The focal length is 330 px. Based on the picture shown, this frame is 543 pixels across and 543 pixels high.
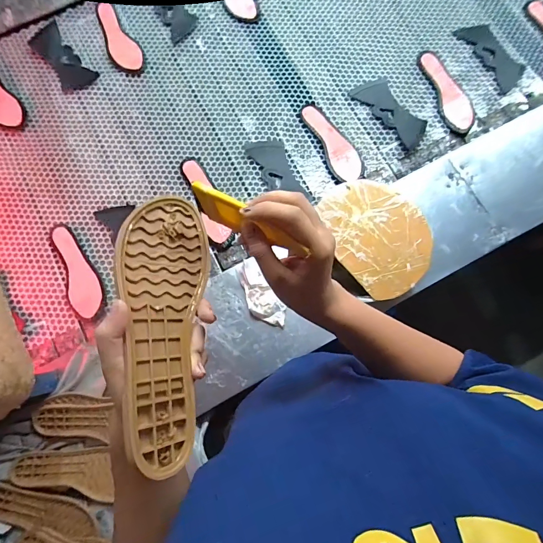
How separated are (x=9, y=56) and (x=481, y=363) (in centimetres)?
120.1

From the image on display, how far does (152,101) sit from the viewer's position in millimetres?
832

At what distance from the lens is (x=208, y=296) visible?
714 mm

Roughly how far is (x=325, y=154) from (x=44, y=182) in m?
0.679

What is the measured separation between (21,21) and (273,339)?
40.50 inches

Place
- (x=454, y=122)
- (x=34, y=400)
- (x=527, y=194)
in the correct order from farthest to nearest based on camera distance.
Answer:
1. (x=454, y=122)
2. (x=527, y=194)
3. (x=34, y=400)

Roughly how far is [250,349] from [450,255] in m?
0.459

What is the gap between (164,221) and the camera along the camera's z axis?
325 millimetres

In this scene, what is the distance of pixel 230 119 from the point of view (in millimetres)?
815

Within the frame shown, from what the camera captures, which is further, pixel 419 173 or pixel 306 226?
pixel 419 173

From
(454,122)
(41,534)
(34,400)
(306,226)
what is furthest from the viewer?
(454,122)

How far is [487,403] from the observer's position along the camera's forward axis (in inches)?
9.93

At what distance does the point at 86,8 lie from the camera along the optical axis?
34.02 inches

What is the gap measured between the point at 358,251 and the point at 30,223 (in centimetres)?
74.4

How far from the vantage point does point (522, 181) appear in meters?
0.740

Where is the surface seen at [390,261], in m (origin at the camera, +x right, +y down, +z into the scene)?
(0.230, -0.020, 0.636)

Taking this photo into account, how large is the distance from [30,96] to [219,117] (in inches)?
18.74

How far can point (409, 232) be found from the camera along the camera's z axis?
64.4 cm

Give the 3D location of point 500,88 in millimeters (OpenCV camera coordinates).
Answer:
(564, -449, 813)

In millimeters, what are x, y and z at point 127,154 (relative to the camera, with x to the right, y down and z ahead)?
(-352, -285, 807)

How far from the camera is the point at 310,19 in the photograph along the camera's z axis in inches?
34.59

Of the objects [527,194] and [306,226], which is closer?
[306,226]

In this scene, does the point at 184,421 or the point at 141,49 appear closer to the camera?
the point at 184,421
